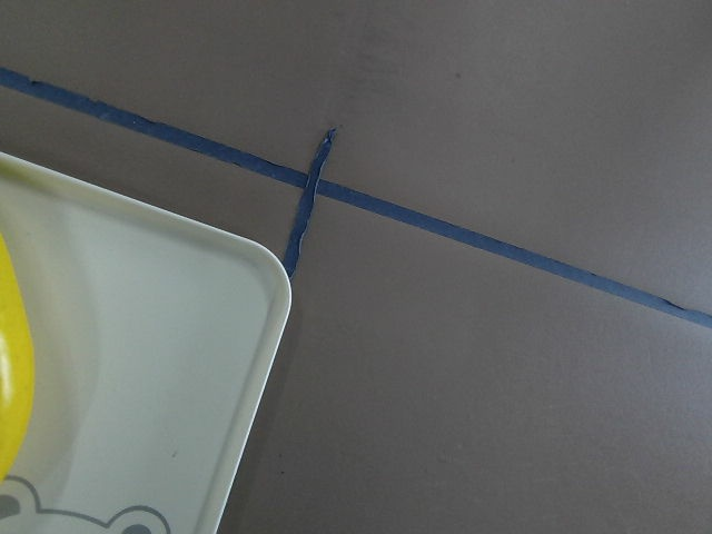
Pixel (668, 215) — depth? 40.9cm
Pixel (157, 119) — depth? 30.5cm
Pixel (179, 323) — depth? 29.6cm
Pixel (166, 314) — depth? 29.4cm
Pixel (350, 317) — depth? 32.8cm
